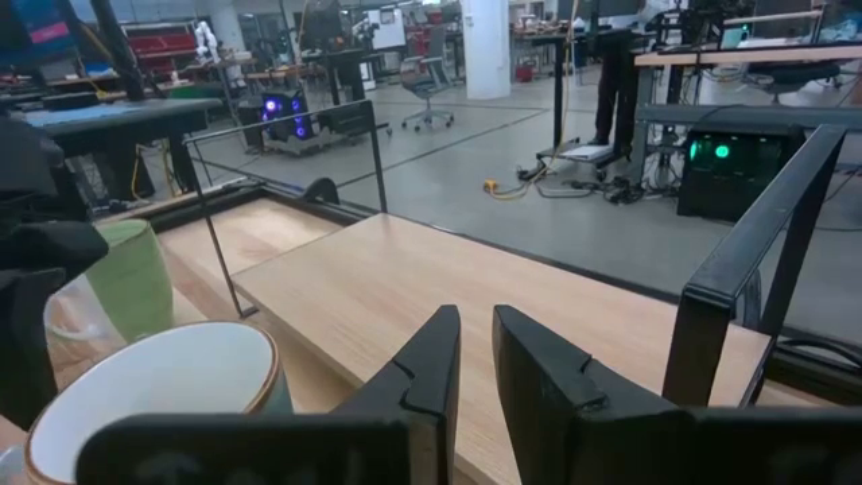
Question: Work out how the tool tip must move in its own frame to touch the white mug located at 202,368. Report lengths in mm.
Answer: left by 111; down by 62; forward by 63

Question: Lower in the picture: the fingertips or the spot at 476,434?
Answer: the spot at 476,434

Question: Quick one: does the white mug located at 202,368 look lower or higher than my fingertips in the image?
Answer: lower

